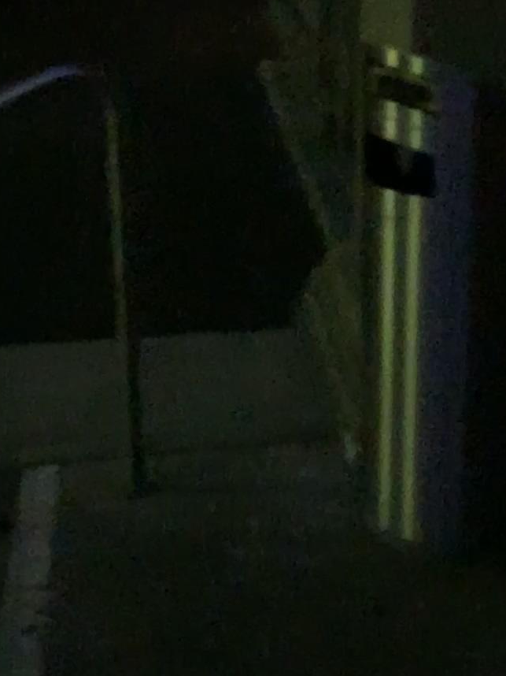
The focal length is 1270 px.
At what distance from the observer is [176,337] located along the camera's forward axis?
361cm

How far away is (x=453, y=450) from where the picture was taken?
8.29 feet

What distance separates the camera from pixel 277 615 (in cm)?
248

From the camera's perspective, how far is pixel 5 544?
2.94 metres

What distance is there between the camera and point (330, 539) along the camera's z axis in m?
2.70

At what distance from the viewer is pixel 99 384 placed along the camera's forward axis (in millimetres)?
3354

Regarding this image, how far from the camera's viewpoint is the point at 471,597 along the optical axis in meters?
2.50

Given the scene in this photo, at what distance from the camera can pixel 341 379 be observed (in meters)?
3.18
